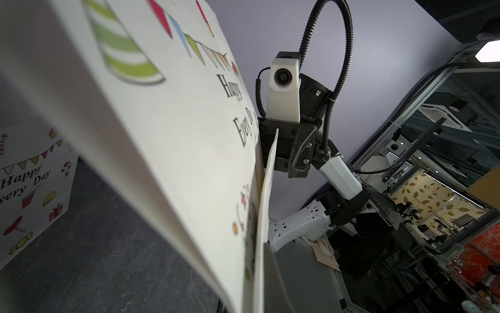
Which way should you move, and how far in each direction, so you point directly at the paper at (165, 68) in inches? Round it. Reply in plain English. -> Go 1 in left and 3 in up.
